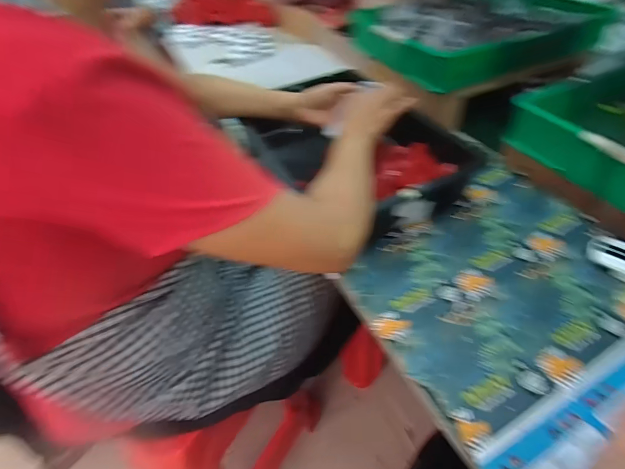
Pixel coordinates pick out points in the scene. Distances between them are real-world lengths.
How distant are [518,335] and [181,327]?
424 millimetres

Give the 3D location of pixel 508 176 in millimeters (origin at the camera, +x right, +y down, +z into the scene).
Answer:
(356, -104, 614)

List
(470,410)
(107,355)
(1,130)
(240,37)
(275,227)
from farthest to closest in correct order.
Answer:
1. (240,37)
2. (107,355)
3. (470,410)
4. (275,227)
5. (1,130)

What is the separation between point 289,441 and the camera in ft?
2.866

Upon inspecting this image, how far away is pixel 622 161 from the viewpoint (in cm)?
44.2

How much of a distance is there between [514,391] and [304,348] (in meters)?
0.359

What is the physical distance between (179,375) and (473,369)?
37.6cm

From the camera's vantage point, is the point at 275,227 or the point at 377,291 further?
the point at 377,291

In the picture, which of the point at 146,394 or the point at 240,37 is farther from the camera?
the point at 240,37

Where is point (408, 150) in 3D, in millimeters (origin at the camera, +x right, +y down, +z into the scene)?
(180, -156, 644)

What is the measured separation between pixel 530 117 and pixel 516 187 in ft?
0.387

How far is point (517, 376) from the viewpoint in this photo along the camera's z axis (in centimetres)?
38.8

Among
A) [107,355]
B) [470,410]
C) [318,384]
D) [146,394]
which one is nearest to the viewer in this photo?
[470,410]

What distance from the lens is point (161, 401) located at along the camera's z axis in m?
0.448

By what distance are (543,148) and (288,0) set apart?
1083mm

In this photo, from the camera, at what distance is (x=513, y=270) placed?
1.594 feet

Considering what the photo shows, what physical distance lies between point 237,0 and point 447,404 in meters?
1.503

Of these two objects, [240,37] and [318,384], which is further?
[240,37]

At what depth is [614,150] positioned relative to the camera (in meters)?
0.444

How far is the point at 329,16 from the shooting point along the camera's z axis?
124.1 centimetres

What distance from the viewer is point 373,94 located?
0.586 metres

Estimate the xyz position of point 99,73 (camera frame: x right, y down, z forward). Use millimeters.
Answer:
(-138, -105, 238)

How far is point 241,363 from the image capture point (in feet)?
1.709
